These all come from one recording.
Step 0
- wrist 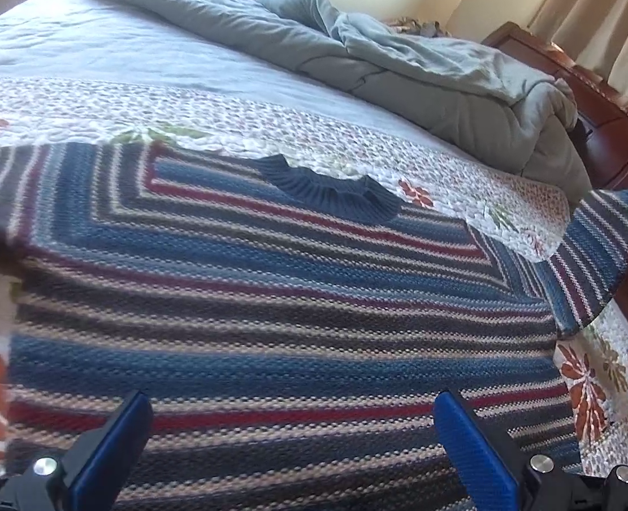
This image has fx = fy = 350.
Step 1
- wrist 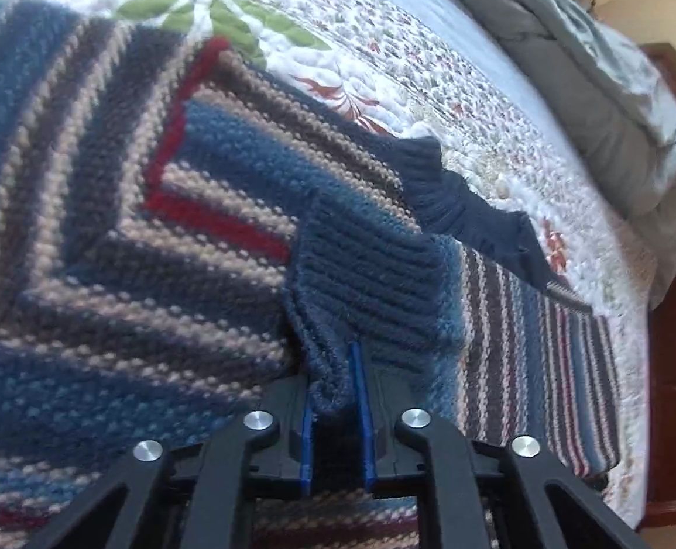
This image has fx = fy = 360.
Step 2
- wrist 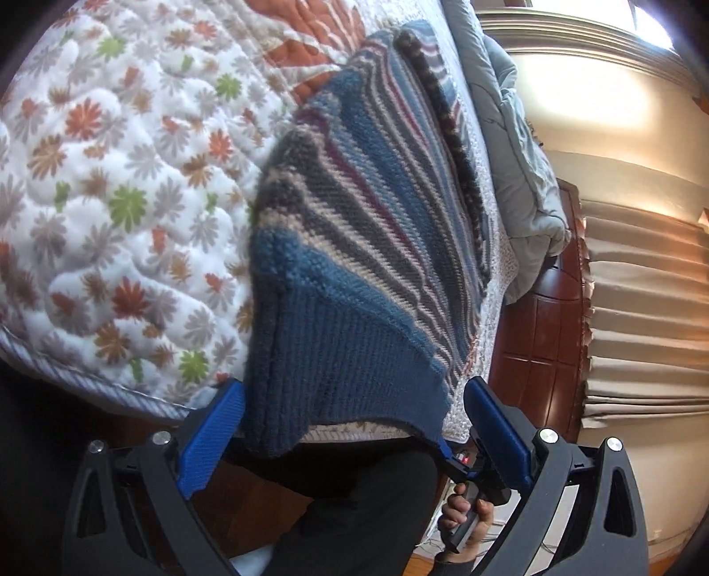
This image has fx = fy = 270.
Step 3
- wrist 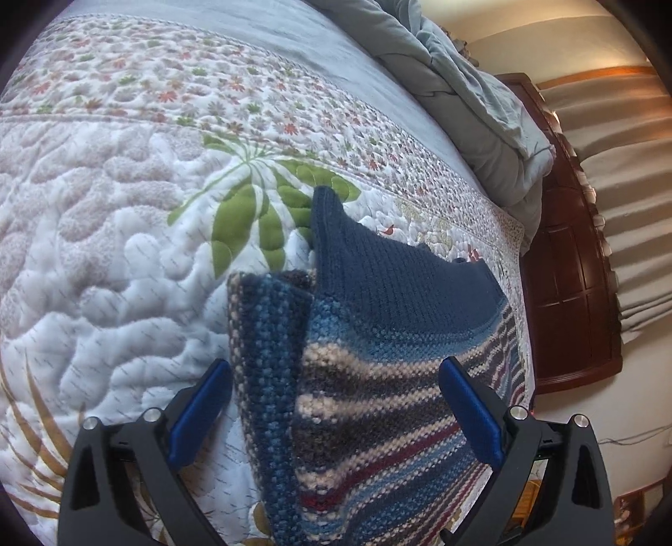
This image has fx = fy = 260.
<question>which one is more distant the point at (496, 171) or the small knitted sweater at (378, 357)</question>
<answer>The point at (496, 171) is the more distant one.</answer>
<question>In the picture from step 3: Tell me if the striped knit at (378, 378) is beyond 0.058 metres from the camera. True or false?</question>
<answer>true</answer>
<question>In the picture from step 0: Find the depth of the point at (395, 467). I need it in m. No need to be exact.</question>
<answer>Roughly 0.20 metres.</answer>
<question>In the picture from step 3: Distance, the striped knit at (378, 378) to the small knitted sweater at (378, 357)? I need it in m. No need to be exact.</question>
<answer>Around 0.01 metres, point to point.</answer>
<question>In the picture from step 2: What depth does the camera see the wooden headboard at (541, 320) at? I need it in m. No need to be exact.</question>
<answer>1.15 metres, roughly.</answer>
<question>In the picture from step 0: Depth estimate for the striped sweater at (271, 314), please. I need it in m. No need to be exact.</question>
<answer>I'd estimate 0.24 metres.</answer>
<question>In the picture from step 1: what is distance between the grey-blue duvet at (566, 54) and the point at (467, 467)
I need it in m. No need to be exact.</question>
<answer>Around 0.73 metres, point to point.</answer>
